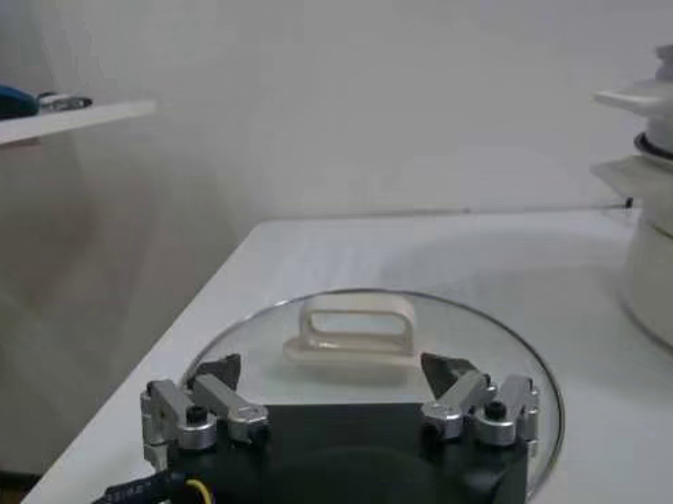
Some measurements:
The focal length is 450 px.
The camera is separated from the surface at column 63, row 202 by 789 mm.
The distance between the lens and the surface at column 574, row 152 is 663 mm.
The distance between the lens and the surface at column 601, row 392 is 326 mm.
